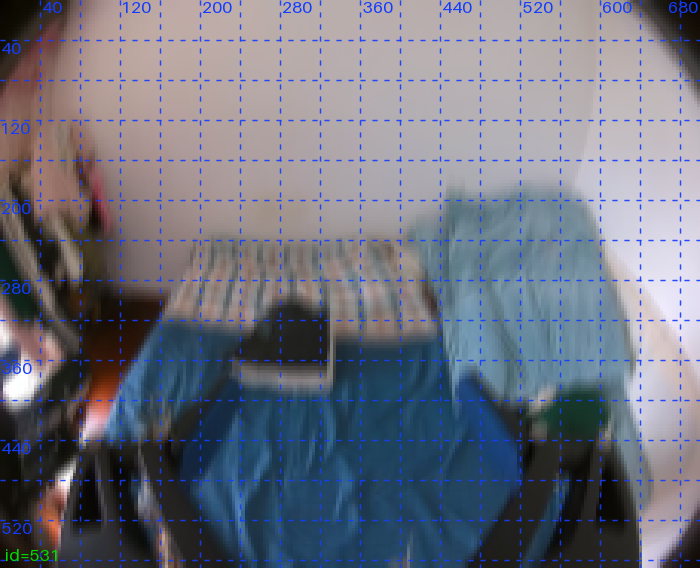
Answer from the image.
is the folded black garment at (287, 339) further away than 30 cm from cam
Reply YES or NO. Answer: YES
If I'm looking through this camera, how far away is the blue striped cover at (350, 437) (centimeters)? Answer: 73.1 cm
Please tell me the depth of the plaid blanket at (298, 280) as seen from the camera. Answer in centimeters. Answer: 120.8 cm
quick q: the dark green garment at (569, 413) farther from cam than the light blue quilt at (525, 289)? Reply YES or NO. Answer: NO
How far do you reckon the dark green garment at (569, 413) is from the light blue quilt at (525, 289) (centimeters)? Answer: 61.1 cm
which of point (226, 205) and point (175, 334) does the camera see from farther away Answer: point (226, 205)
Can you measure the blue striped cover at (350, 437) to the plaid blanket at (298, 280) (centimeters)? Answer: 72.8 cm
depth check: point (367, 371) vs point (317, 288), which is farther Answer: point (317, 288)
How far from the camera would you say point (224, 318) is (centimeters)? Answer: 98.0 cm
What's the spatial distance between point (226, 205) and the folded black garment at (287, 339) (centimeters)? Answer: 87.8 cm
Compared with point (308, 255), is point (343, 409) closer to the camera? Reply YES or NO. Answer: YES
